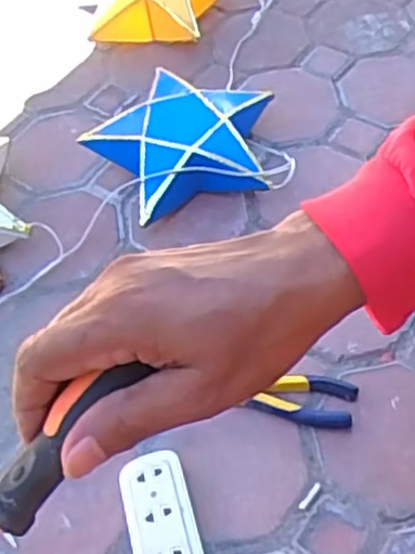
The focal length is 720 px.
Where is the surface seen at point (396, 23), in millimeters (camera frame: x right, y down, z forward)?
(300, -402, 1097)

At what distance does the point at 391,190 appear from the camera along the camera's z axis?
11.76 inches

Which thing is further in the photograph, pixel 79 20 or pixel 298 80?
pixel 79 20

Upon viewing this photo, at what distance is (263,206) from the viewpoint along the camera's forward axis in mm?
894

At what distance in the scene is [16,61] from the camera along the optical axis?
135.8 centimetres

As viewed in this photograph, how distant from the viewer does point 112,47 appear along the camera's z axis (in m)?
1.098

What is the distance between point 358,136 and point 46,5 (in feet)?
2.168

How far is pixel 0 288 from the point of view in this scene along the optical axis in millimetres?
872

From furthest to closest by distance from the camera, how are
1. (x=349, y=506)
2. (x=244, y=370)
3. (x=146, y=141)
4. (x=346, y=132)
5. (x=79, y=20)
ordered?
(x=79, y=20), (x=346, y=132), (x=146, y=141), (x=349, y=506), (x=244, y=370)

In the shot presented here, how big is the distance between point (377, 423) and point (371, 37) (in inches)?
24.94

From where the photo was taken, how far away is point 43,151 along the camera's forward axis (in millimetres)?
1012

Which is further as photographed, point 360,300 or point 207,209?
point 207,209

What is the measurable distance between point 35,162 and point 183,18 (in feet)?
1.040

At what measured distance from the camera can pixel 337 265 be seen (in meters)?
0.290

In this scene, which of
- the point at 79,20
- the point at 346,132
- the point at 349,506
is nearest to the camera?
the point at 349,506

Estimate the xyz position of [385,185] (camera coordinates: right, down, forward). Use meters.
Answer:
(0.076, -0.039, 0.302)

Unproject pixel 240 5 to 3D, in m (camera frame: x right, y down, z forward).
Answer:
(0.054, -0.451, 1.156)

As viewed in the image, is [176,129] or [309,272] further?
[176,129]

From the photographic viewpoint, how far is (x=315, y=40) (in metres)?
1.076

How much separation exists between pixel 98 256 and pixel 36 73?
677mm

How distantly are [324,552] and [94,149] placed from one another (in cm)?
55.3

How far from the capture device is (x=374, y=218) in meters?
0.294

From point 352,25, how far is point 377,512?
2.473 feet
